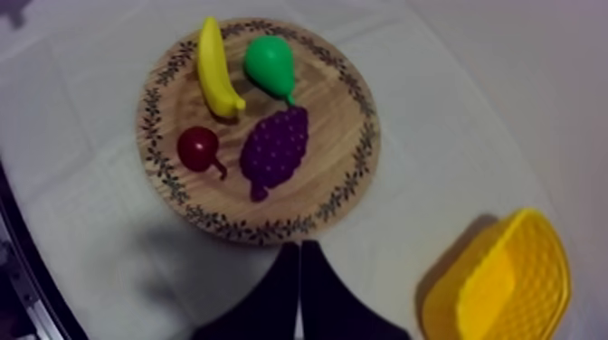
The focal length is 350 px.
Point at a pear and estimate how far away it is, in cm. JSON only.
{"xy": [270, 66], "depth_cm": 41.8}
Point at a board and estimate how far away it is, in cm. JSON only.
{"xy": [337, 107], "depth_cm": 47.3}
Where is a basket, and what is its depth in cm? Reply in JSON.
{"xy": [507, 288], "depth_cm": 48.2}
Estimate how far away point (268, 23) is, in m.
0.482
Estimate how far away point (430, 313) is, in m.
0.393
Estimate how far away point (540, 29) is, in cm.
44.7
